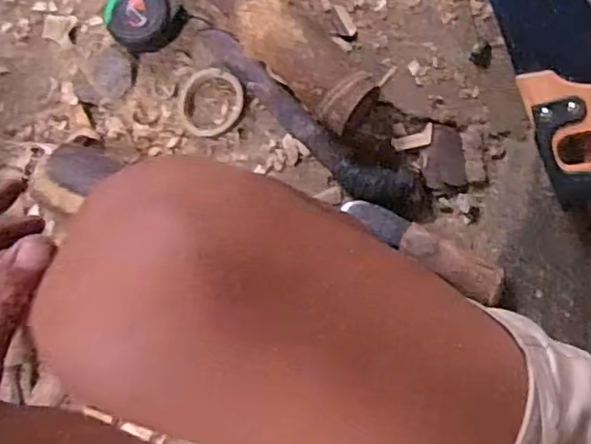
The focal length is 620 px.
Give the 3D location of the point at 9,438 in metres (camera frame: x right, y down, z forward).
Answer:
(-0.133, 0.101, 0.345)

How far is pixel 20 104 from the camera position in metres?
0.800

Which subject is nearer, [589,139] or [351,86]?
[589,139]

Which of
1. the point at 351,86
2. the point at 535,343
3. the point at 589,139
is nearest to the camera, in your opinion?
the point at 535,343

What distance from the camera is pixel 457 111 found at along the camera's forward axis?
0.651 metres

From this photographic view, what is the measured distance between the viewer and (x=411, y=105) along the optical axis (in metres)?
0.661

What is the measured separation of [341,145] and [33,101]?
0.380 m

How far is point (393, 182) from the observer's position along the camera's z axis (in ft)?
2.205

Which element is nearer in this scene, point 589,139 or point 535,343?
point 535,343

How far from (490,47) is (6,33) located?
58.1 cm

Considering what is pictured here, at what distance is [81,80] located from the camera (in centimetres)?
77.6

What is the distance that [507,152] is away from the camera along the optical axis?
0.637 meters

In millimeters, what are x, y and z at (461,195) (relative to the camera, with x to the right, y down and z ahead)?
(182, -28, 659)

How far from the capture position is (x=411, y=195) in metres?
0.670

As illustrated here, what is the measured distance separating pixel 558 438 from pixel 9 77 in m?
0.747

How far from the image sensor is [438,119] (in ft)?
2.152

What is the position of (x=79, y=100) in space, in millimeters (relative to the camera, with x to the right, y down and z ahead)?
(-248, -146, 775)

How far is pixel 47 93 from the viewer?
0.792 m

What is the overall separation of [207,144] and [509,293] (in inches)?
14.73

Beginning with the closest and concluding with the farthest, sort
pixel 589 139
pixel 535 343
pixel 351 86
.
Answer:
pixel 535 343
pixel 589 139
pixel 351 86

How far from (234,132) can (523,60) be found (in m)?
0.332

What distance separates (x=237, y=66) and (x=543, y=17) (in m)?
0.343
